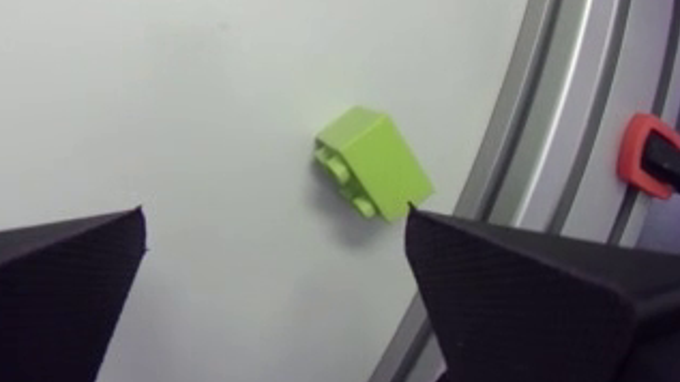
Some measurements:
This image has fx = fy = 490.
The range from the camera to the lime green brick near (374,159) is 15.0 cm.
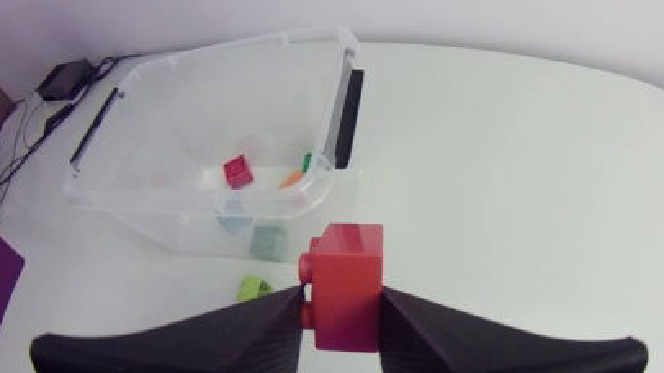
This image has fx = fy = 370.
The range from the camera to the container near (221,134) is 45.5 cm.
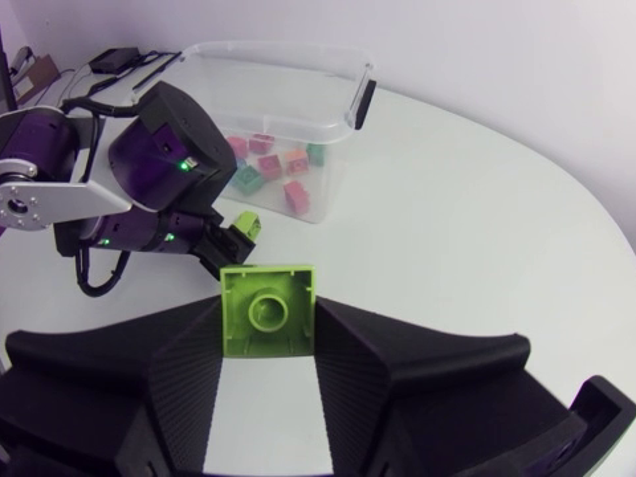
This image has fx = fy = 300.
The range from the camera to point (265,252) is 37.9 cm.
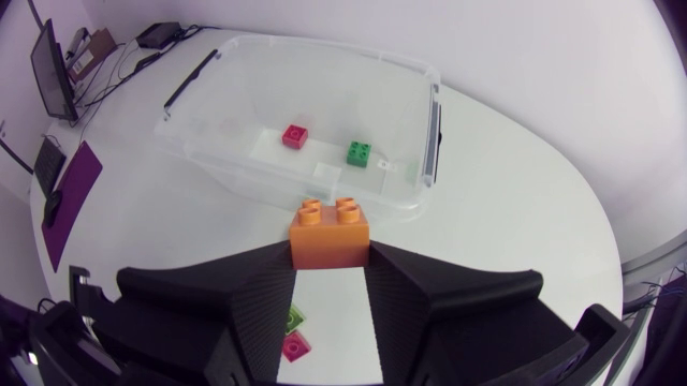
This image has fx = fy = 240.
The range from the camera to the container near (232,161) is 18.8 cm.
